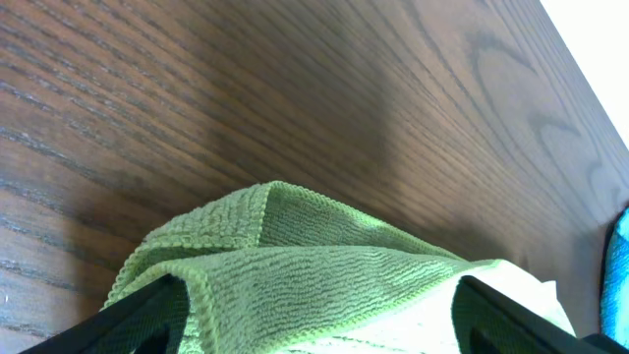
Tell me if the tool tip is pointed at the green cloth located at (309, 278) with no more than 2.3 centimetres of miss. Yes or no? yes
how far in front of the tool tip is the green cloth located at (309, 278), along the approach 14 millimetres
